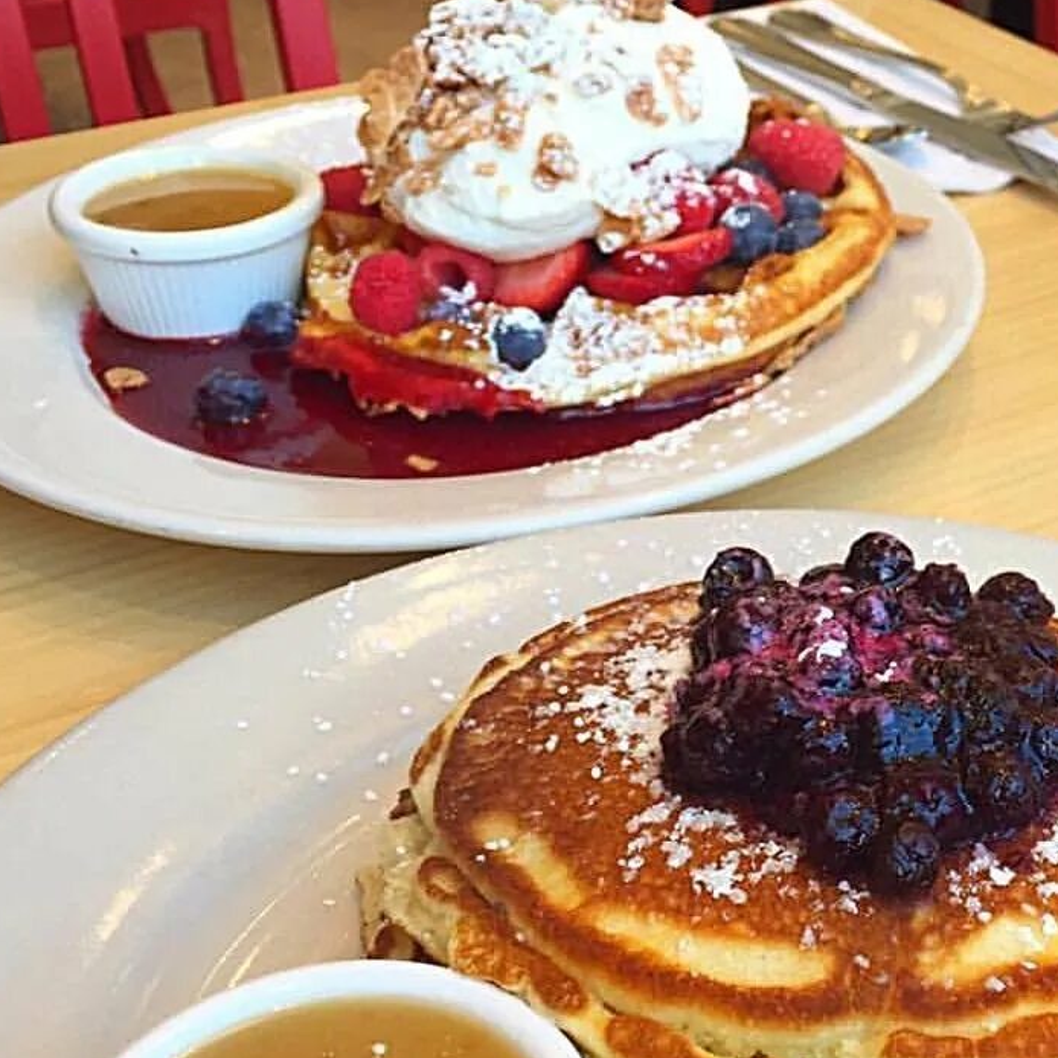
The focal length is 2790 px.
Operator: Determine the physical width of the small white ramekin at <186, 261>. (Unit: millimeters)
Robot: 61 mm
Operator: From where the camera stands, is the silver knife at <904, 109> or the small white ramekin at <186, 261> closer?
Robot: the small white ramekin
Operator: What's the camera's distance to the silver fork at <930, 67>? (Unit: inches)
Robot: 34.0 in
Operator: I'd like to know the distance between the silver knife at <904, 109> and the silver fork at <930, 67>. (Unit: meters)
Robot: 0.036 m
